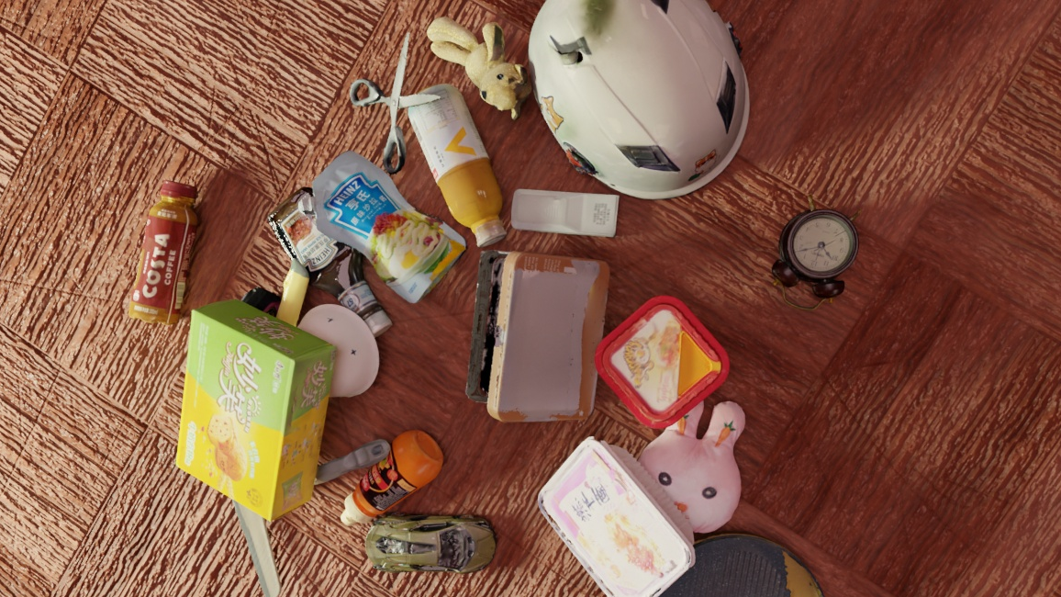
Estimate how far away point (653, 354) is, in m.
0.864
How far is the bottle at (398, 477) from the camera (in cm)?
100.9
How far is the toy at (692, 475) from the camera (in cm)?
95.5
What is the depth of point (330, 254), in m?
0.997
